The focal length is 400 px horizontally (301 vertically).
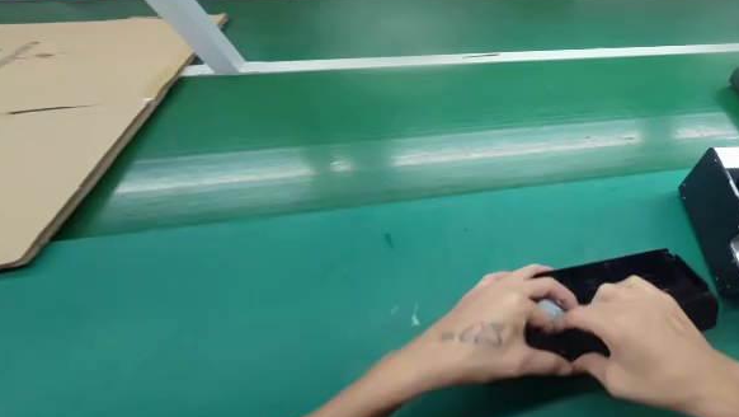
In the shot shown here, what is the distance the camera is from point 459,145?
0.654m

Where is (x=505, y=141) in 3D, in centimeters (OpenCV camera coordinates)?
(18.7, -12.5, 63.1)

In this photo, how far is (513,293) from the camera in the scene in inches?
14.77

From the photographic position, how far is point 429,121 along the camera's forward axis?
70.7 cm

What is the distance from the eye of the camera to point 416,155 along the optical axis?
66.3cm

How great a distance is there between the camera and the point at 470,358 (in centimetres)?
34.8

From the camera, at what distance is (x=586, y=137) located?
1.916 feet

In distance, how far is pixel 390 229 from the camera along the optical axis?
589mm

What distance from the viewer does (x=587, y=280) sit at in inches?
18.53

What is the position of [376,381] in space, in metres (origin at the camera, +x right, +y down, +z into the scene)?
(0.013, 0.152, 0.362)

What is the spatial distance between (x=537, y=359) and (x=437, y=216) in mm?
271

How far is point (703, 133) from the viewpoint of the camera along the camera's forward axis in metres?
0.520

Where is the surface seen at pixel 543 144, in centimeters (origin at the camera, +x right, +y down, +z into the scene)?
(24.2, -11.4, 60.2)
